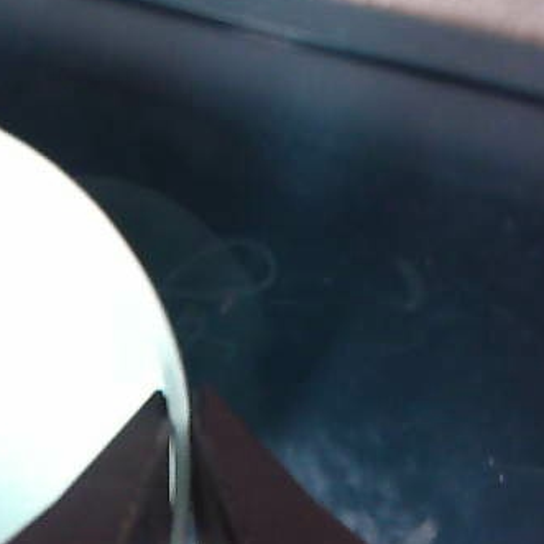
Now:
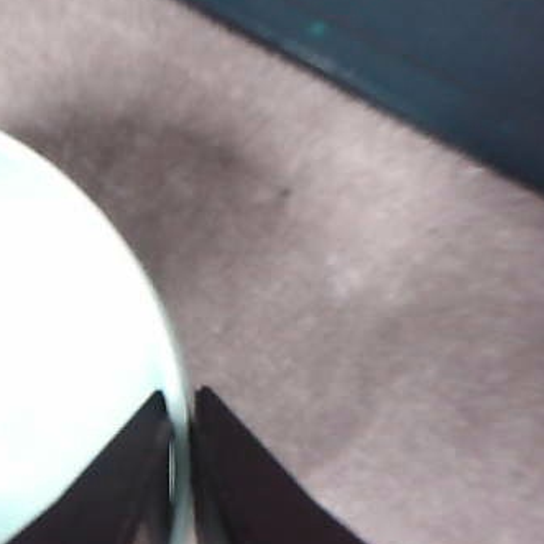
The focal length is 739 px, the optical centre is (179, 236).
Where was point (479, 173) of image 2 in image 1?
out of view
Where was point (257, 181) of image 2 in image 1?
out of view
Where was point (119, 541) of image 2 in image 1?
on the gripper
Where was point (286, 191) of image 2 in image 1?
out of view
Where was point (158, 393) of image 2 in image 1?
on the gripper
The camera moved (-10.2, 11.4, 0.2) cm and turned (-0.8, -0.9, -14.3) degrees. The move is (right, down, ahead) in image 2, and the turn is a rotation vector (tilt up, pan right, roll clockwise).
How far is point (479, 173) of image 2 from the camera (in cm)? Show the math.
Same point in image 1: out of view, so can't triangulate
Estimated depth ≈ 17.0 cm
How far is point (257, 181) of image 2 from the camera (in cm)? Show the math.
Same point in image 1: out of view, so can't triangulate
Estimated depth ≈ 18.0 cm
